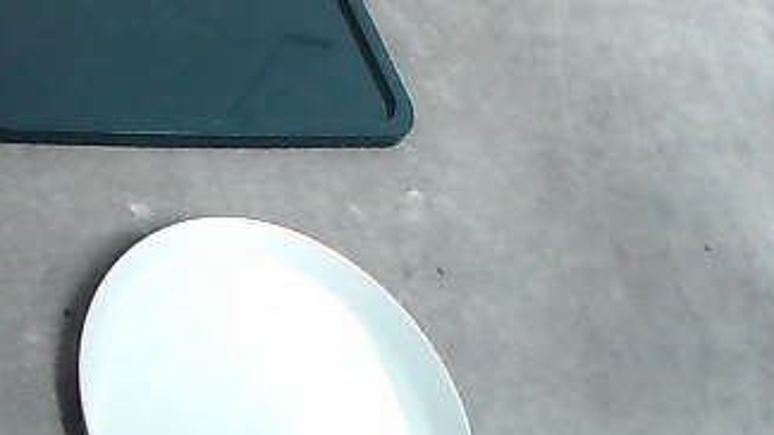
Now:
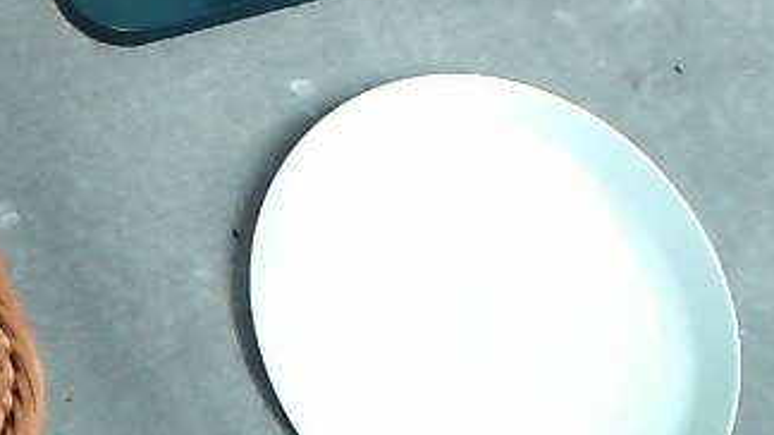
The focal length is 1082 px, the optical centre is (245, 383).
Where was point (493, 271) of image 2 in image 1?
[285, 389]
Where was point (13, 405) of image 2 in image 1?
out of view
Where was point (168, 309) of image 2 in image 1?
out of view
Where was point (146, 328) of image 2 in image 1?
out of view
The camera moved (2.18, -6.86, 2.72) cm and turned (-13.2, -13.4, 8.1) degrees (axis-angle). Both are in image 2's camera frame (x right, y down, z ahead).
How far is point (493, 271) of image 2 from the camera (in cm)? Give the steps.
In image 1: (285, 389)
Lens distortion: small
Without the rotation = (285, 389) rotated by (13.2, 13.4, -8.1) degrees = (532, 106)
Disparity in y = 106 − 271 = -165 px
Pixels from centre = 106 − 383 = -277 px
Depth = (focal length × move down − pixels from centre × move ahead) / disparity = (1082 × (-6.86) − (-277) × 2.72) / (-165) = (-7422.52 − (-753.44)) / (-165) = -6669.08 / (-165) = 40.4 cm
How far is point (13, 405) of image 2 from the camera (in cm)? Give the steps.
In image 1: out of view, so can't triangulate
Estimated depth ≈ 28.2 cm
